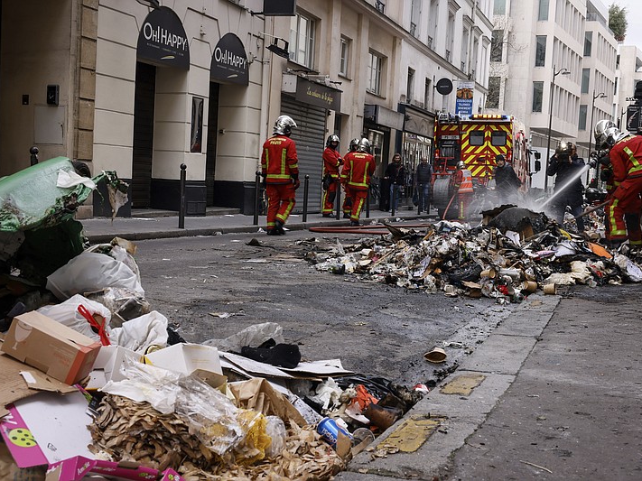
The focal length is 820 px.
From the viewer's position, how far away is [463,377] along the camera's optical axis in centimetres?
471

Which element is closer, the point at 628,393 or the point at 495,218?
the point at 628,393

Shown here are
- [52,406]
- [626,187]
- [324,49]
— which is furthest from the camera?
[324,49]

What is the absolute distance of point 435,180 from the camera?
946 inches

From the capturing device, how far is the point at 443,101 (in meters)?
38.3

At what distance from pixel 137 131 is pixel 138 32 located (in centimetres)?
242

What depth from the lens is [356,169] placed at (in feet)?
59.5

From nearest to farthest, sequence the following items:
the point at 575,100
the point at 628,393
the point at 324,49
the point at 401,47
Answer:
the point at 628,393 → the point at 324,49 → the point at 401,47 → the point at 575,100

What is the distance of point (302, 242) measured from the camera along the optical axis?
12777 mm

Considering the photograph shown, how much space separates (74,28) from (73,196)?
10.6 meters

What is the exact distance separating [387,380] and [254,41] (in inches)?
650

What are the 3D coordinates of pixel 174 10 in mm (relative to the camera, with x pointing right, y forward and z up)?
(-2939, 16547, 4627)

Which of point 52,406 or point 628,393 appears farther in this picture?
point 628,393

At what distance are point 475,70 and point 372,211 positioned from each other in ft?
65.3

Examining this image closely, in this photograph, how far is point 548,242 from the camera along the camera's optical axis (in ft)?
34.7

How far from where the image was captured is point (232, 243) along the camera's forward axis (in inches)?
505

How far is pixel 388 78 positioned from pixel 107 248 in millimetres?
26206

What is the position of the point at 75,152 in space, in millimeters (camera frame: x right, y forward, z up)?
(-4165, 13982, 1485)

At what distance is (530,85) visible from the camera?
60.6 meters

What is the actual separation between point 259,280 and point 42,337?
523cm

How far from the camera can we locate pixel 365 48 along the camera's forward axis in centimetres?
2735

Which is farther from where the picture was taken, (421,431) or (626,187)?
(626,187)

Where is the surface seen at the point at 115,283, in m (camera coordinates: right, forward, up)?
(-1.15, 4.62, -0.24)
